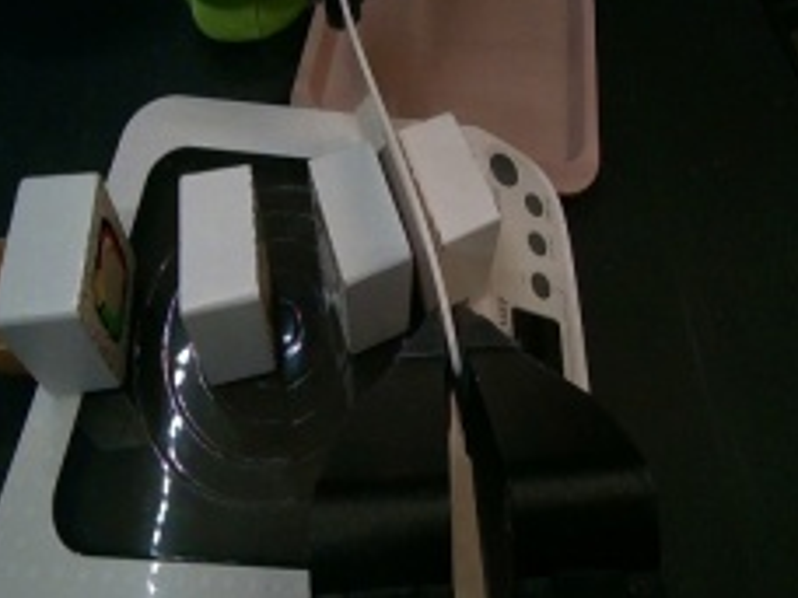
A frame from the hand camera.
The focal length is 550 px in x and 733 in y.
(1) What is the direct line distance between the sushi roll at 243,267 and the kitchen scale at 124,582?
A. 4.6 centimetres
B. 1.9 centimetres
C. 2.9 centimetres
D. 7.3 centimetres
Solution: D
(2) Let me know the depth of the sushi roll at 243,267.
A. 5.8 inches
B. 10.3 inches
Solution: A
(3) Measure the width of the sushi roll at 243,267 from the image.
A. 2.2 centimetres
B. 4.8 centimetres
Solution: A
